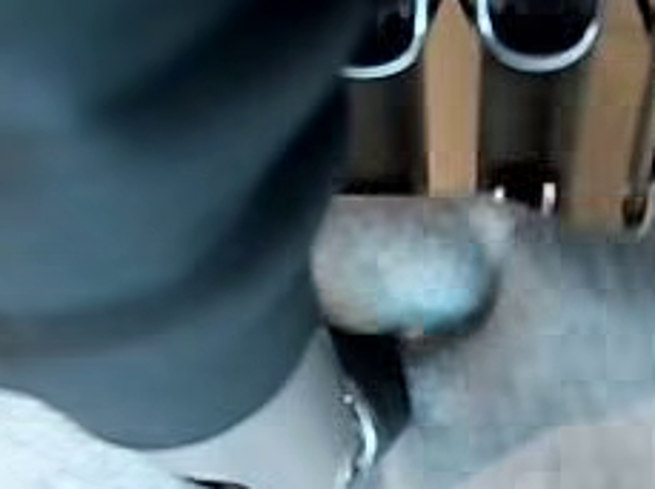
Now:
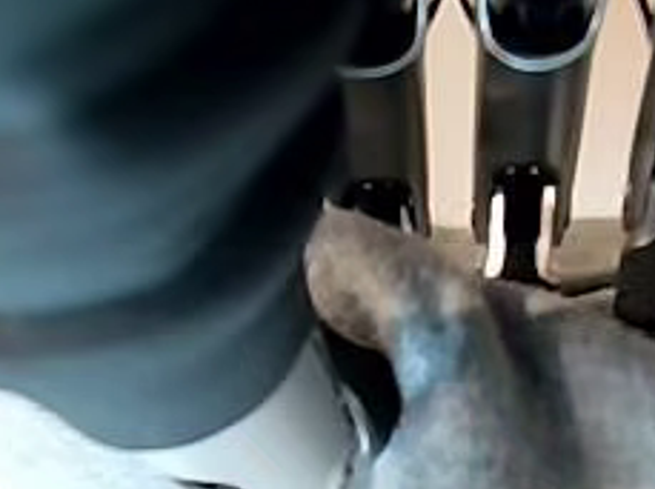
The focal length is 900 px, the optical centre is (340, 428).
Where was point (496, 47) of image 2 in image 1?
on the gripper
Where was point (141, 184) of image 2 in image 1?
on the gripper
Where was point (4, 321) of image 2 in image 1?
on the gripper
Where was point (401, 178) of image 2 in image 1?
on the gripper
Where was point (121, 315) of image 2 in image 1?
on the gripper
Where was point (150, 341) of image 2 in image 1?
on the gripper
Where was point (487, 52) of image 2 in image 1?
on the gripper
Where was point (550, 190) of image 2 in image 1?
on the gripper
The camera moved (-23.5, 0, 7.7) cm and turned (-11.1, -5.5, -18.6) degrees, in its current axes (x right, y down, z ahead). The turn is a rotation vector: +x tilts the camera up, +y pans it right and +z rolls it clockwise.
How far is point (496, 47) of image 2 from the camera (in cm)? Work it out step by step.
Match in image 1: it moves with the camera, so can't triangulate
Estimated depth ≈ 13.4 cm
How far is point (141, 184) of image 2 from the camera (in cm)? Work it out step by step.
Match in image 1: it moves with the camera, so can't triangulate
Estimated depth ≈ 5.6 cm
